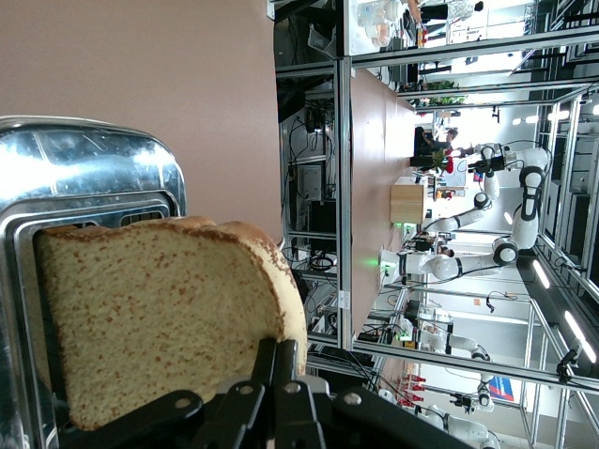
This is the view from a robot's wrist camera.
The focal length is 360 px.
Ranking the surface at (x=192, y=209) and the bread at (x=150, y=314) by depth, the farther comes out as the surface at (x=192, y=209).
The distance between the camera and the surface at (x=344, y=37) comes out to 1309 millimetres.
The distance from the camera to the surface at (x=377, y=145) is 1863 millimetres.
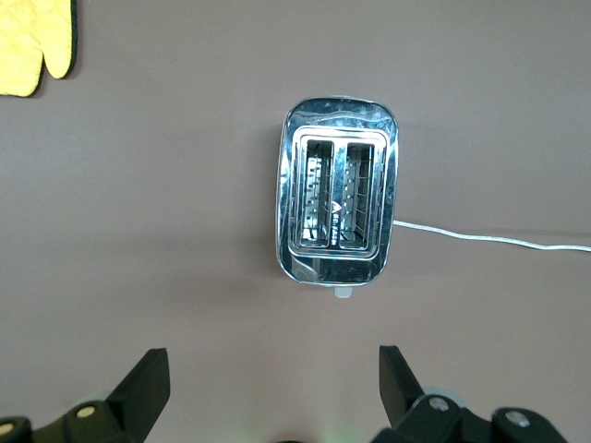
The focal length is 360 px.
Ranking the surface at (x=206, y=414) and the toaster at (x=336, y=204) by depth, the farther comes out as the surface at (x=206, y=414).
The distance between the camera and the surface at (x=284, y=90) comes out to 622 millimetres.
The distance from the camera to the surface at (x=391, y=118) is 453 millimetres.
